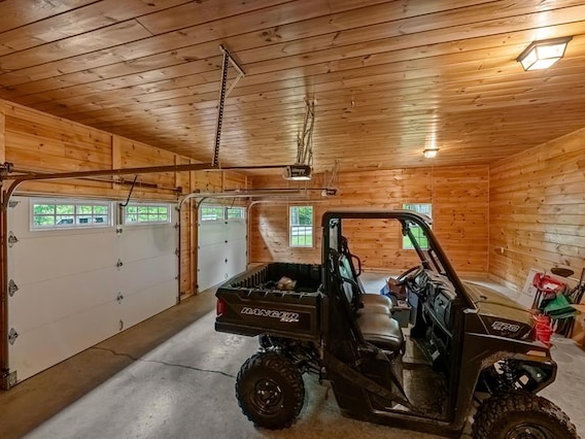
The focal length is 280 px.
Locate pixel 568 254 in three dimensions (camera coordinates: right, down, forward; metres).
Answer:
(4.00, 0.50, 4.21)

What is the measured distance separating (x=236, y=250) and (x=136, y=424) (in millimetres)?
5296

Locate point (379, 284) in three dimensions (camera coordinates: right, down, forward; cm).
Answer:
(194, 147, 637)

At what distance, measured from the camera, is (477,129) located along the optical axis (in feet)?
12.7

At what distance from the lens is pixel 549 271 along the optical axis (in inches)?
181

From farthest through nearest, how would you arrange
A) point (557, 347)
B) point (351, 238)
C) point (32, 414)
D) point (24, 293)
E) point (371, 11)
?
point (351, 238) → point (557, 347) → point (24, 293) → point (32, 414) → point (371, 11)

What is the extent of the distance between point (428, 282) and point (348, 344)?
1041 millimetres

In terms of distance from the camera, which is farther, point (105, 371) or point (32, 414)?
point (105, 371)

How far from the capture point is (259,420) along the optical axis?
2169mm

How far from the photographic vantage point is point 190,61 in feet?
6.49

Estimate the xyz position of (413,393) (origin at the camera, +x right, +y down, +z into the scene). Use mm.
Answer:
(920, 1325, 2178)

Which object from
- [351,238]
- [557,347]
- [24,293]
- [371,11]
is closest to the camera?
[371,11]

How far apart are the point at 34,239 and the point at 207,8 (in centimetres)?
292

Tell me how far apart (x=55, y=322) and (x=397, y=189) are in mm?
7203

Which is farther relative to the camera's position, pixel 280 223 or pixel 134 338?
pixel 280 223

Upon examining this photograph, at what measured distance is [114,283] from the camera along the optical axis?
3793mm

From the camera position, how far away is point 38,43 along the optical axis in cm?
174

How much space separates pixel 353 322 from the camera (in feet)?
6.85

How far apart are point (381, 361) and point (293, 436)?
34.2 inches

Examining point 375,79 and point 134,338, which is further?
point 134,338

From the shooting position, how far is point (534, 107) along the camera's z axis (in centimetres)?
310

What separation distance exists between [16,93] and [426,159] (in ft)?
21.1

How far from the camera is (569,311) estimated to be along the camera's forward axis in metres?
3.91
